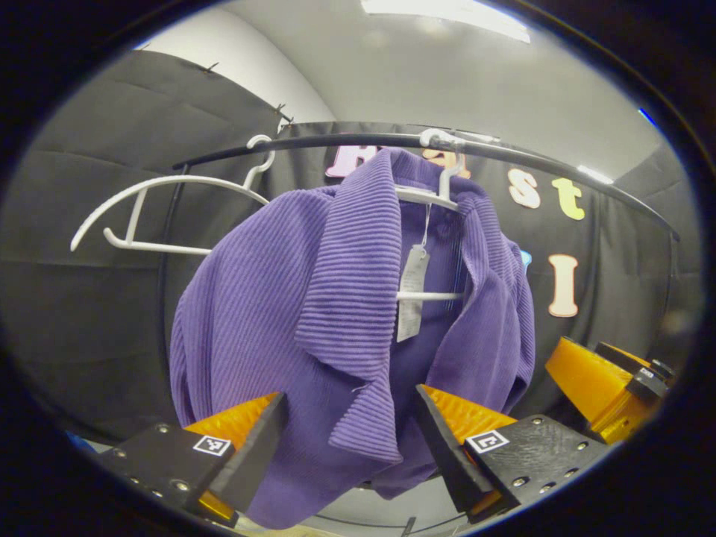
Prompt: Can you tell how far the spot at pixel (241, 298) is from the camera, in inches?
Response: 5.4 inches

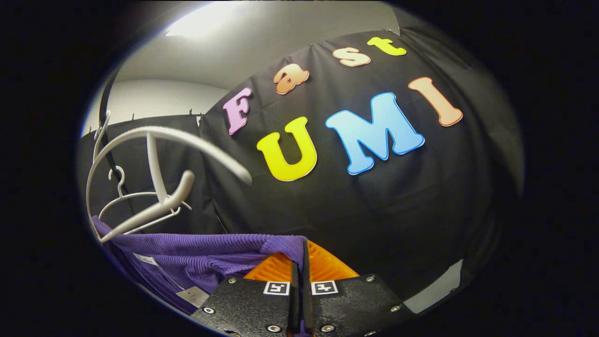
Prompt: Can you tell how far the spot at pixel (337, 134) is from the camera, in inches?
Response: 22.9 inches

